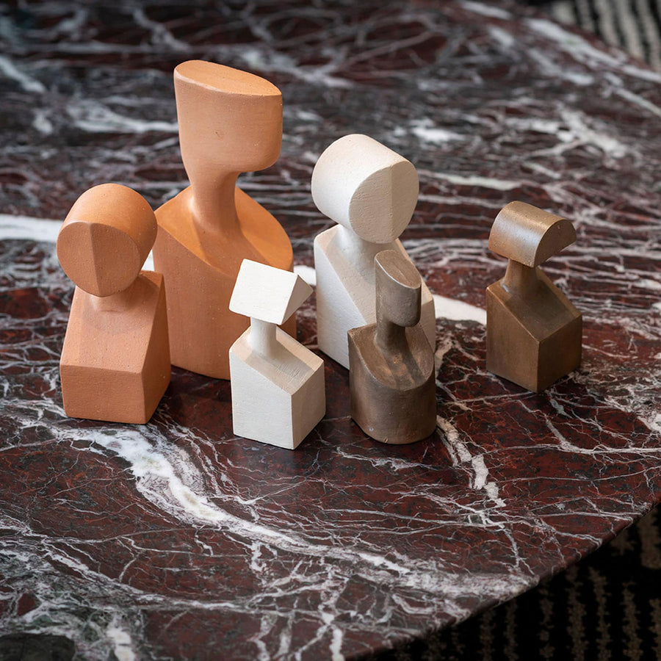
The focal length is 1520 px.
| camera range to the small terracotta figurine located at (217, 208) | 35 inches |
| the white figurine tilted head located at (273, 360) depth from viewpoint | 33 inches |
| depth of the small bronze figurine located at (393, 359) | 33 inches |
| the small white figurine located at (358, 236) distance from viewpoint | 34 inches |
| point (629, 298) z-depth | 39 inches |
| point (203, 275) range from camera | 34 inches |
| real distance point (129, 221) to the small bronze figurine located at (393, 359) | 6 inches |
